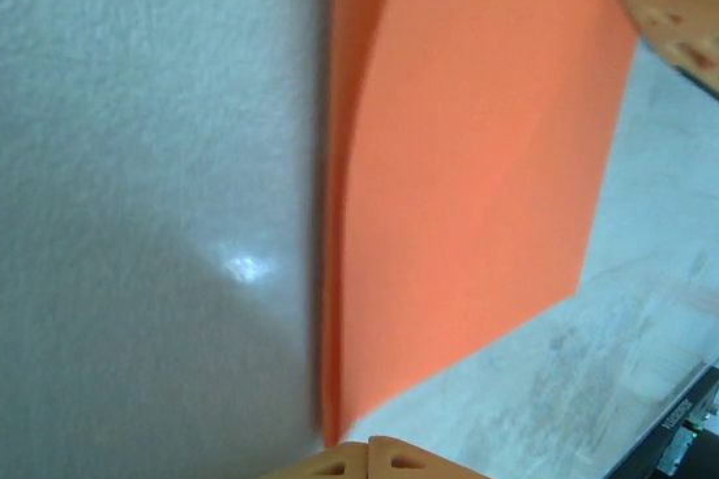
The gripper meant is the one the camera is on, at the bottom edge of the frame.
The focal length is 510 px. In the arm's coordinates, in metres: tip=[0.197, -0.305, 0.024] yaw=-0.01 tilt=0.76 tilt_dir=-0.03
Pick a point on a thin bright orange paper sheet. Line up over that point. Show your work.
Thin bright orange paper sheet: at (479, 76)
Spot straight below the gripper: (332, 435)
Gap right in the image ~ 0.021 m
Gap up in the image ~ 0.065 m
Image right, in the arm's axes = (cos(yaw), sin(yaw)) = (cos(-0.01), sin(-0.01)) = (1.000, -0.010)
Image up, in the arm's axes = (-sin(yaw), cos(yaw)) = (0.010, 1.000)
Move = gap right * image right + gap up * image up = 0.021 * (1.000, -0.010) + 0.065 * (0.010, 1.000) = (0.022, 0.065) m
New position = tip + move = (0.197, -0.305) + (0.022, 0.065) = (0.219, -0.240) m
Length of the move = sqrt(0.022**2 + 0.065**2) = 0.069 m
Lined up to begin with (within 0.02 m)? 0.069 >= 0.02, so no
